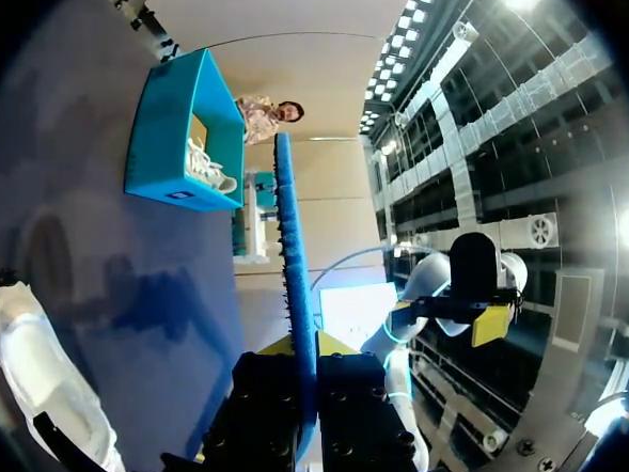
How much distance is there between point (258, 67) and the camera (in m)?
1.648

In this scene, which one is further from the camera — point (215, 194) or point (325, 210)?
point (325, 210)

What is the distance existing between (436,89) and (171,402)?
6.233 metres

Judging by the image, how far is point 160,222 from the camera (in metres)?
0.421

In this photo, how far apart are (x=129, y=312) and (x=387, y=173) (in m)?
7.471

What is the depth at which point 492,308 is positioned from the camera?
0.138 m

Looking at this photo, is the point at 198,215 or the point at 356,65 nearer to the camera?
the point at 198,215

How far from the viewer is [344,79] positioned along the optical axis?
1896 mm

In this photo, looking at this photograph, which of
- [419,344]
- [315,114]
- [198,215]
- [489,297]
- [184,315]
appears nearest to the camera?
[489,297]

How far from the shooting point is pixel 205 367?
52.8cm

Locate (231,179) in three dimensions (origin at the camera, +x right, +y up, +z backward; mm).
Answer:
(-239, 163, -608)

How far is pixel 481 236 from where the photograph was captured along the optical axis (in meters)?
0.219

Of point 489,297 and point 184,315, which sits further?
point 184,315

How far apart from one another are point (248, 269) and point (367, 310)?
1243 millimetres

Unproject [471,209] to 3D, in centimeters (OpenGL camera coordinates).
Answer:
(328.2, 57.9, -388.2)

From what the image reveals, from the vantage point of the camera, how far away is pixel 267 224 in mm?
2209

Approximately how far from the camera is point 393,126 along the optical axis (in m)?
6.141

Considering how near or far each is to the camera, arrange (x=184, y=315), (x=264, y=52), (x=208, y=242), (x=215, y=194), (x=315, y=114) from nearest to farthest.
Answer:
1. (x=215, y=194)
2. (x=184, y=315)
3. (x=208, y=242)
4. (x=264, y=52)
5. (x=315, y=114)

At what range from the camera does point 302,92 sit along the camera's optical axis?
204.2 centimetres

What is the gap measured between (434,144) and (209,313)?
5.846 metres

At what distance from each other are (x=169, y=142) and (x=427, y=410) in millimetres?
7144

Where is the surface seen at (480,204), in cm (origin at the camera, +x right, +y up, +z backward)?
(343.8, 68.9, -374.8)

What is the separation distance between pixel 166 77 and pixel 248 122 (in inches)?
61.40
